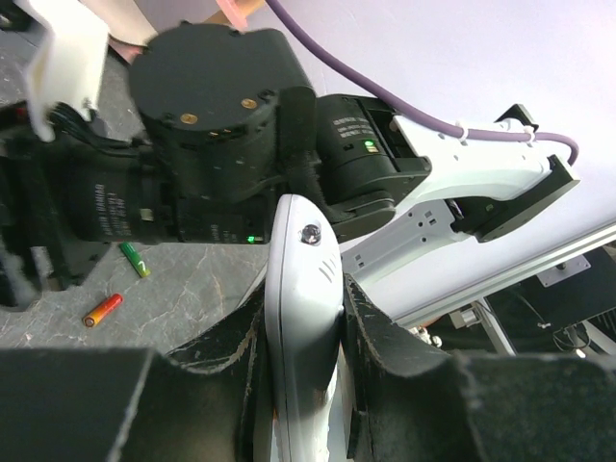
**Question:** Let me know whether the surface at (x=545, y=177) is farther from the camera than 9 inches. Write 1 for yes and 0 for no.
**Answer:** 1

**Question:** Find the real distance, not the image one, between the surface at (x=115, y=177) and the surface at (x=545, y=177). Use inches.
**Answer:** 13.4 inches

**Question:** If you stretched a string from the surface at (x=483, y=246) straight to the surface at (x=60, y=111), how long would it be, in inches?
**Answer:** 32.6 inches

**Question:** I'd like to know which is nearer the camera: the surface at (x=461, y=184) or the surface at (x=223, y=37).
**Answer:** the surface at (x=223, y=37)

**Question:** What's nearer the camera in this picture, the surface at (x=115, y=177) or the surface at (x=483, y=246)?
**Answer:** the surface at (x=115, y=177)

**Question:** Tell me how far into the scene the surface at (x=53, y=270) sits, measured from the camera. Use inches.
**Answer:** 7.8 inches

